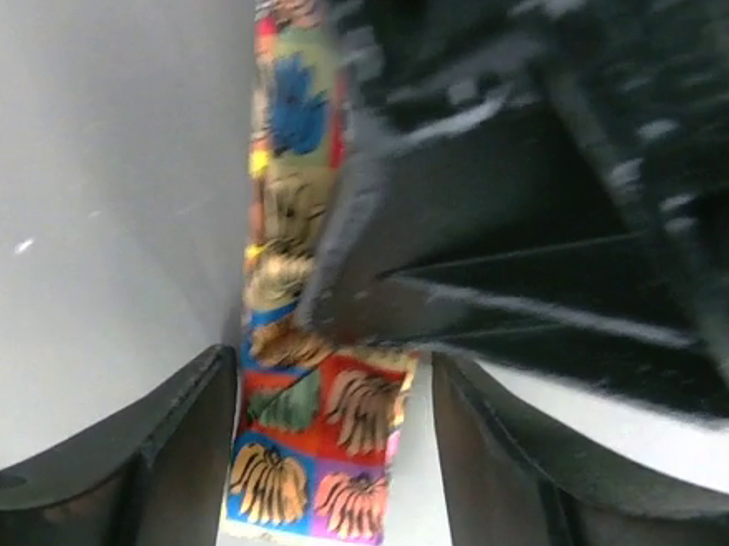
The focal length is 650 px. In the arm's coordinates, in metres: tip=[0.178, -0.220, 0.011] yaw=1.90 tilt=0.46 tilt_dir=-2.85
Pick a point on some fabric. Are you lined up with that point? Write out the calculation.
Fabric: at (322, 409)
Going straight down, the gripper lands at: (333, 348)
Error right in the picture ≈ -0.003 m
Error up in the picture ≈ -0.005 m
Picture right, in the arm's axes = (cos(yaw), sin(yaw)) = (cos(1.90), sin(1.90)) = (-0.323, 0.946)
Picture up, in the arm's axes = (-sin(yaw), cos(yaw)) = (-0.946, -0.323)
Move = error right × picture right + error up × picture up = -0.003 × (-0.323, 0.946) + (-0.005) × (-0.946, -0.323) = (0.006, -0.001) m
Target = tip + move = (0.178, -0.220) + (0.006, -0.001) = (0.184, -0.221) m
Length of the move = √(0.006² + (-0.001)²) = 0.006 m
Lined up (within 0.02 m)? 0.006 < 0.02, so yes
